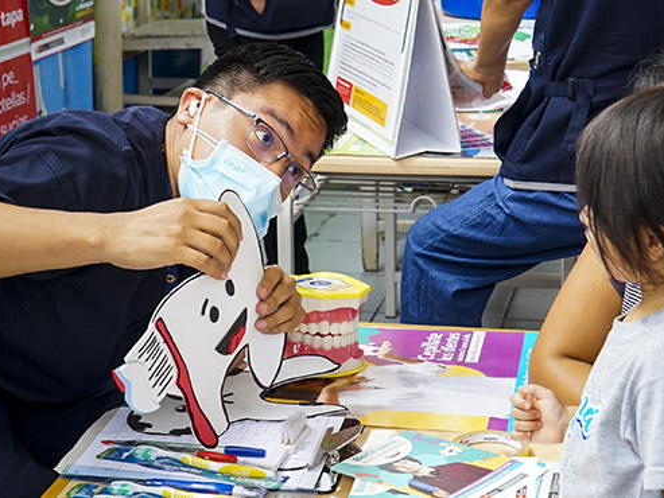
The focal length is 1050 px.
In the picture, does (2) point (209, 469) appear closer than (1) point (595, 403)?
No

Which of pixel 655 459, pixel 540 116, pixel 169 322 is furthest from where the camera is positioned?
pixel 540 116

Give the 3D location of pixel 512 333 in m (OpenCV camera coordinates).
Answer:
(0.34, 0.16, 1.99)

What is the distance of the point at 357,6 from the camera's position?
116 inches

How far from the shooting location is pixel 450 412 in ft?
5.40

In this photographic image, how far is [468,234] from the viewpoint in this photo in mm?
2521

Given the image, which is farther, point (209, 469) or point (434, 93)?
point (434, 93)

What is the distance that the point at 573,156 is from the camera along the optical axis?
235cm

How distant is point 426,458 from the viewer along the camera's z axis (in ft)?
4.77

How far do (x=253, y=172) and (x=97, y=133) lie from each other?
0.25 meters

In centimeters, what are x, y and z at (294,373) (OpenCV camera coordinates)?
(-6, 21, 174)

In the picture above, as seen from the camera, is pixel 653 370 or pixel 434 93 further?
pixel 434 93

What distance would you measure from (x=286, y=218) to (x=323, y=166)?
0.60 ft

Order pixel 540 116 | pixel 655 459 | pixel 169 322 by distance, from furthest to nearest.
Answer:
pixel 540 116, pixel 169 322, pixel 655 459

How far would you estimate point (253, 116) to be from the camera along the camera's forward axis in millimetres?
1673

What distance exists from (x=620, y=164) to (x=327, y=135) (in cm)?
78

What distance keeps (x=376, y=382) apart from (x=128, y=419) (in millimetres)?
421

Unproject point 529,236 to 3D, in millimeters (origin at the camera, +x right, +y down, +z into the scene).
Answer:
(466, -30, 2490)

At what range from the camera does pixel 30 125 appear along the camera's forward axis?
5.43 feet

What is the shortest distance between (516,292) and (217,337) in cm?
295

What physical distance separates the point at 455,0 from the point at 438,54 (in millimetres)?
2126

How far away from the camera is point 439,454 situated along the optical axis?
4.80 feet

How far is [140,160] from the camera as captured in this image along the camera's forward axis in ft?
5.45
